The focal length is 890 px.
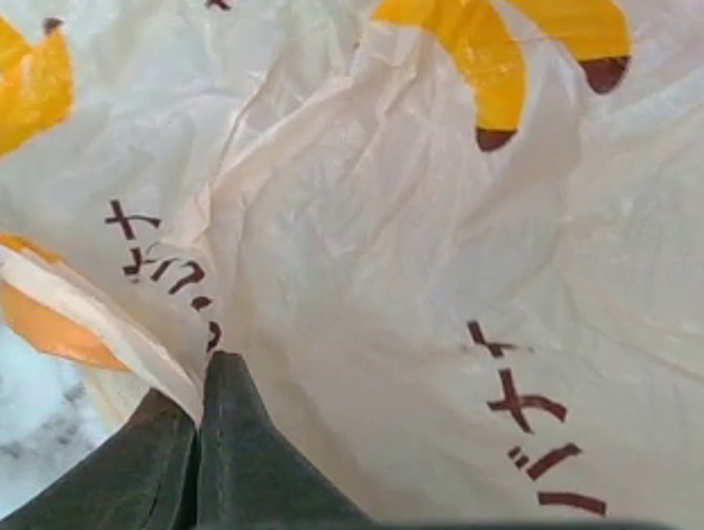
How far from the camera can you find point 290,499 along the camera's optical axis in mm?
85

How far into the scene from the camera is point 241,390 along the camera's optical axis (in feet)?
0.405

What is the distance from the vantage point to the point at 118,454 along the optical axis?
9.8cm

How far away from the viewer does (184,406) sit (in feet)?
0.381

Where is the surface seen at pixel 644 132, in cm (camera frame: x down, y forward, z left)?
(-3.2, 22.2, -6.9)

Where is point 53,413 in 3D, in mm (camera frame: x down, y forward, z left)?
(60, 346, 120)

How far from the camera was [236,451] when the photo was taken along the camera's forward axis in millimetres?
99

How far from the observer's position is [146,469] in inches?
3.65

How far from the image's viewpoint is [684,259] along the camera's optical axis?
22.2cm

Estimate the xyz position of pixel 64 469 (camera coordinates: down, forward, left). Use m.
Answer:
(0.082, 0.343, 0.114)

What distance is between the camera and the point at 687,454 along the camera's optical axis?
224 mm

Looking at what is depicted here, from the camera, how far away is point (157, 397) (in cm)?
11.9
